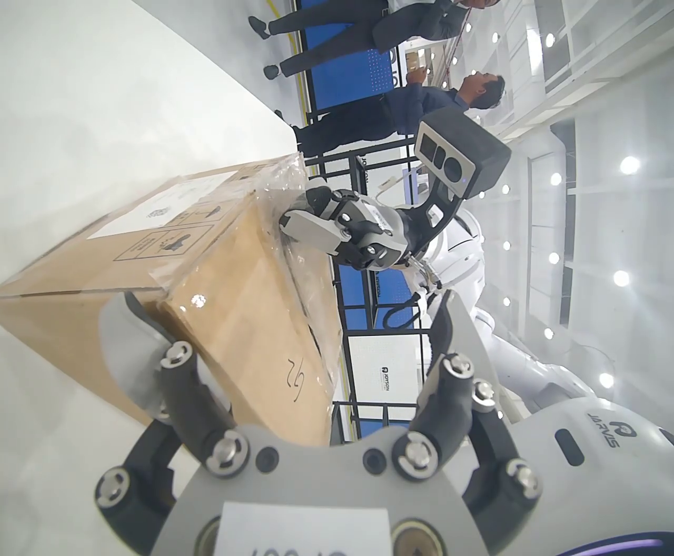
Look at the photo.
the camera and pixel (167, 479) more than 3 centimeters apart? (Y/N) Y
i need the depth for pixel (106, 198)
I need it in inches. About 8.9 inches.
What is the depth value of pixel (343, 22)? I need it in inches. About 71.8 inches from the camera.
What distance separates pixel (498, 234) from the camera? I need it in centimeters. Maybe 501.7 centimeters.
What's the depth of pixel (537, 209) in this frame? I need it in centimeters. 453.1 centimeters.
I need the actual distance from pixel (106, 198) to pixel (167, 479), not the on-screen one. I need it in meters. Somewhere around 0.256 meters.
